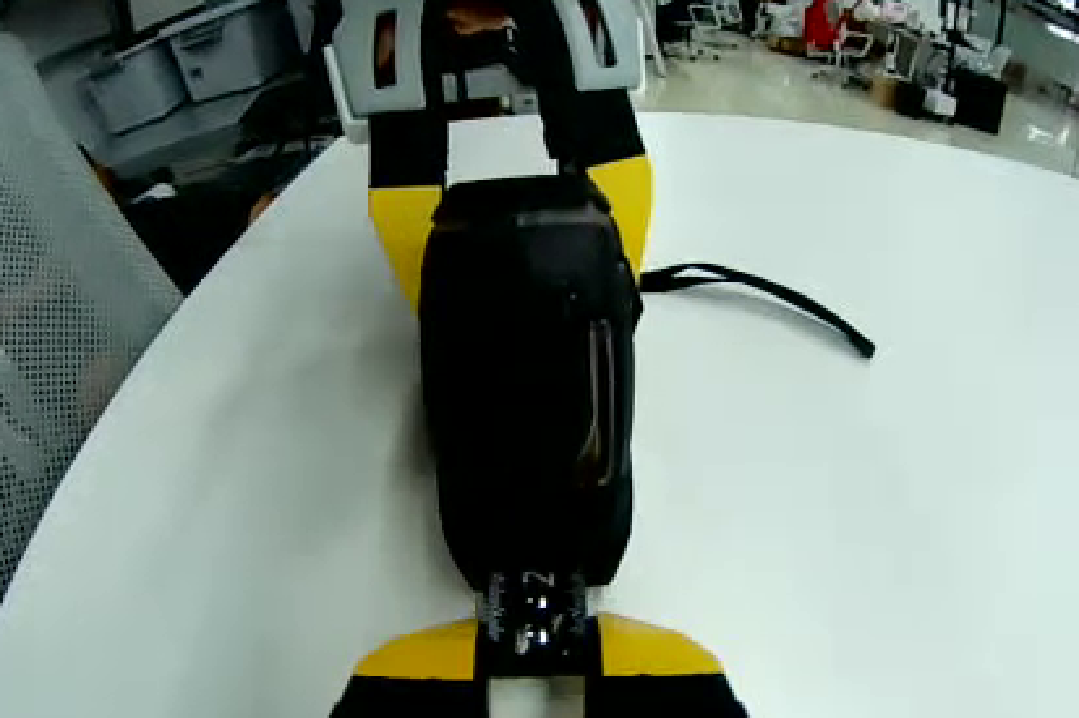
Query: What does the case measure lengthwise (cm)?
Result: 8.6 cm
Query: What's the actual width across the case (cm)?
Result: 4.1 cm
Query: How far is the case from me, looking through this camera (cm)?
Result: 10.2 cm
